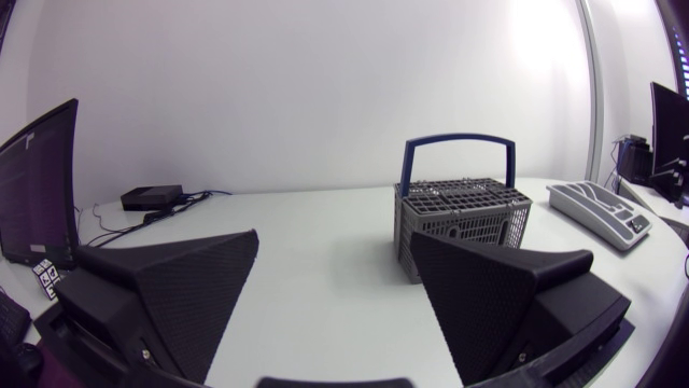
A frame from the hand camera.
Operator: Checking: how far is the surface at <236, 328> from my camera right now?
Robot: Maybe 25.5 centimetres.
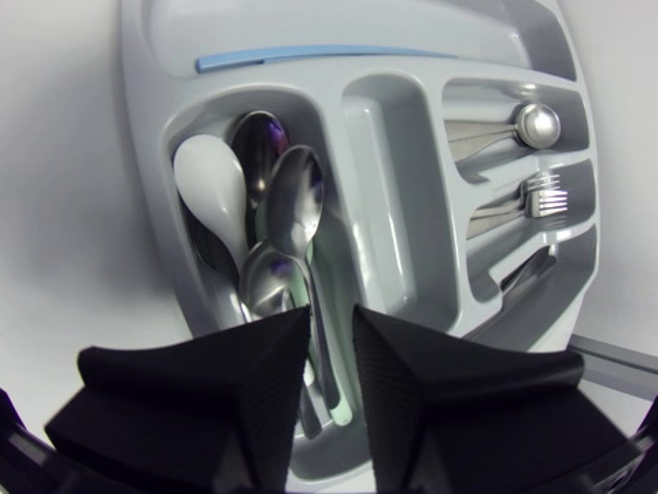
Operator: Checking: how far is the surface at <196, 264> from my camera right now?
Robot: Maybe 10.3 centimetres.
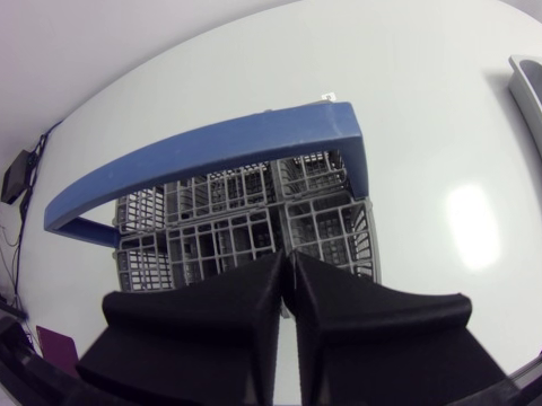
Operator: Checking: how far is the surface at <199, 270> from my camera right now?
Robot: Maybe 18.7 centimetres.
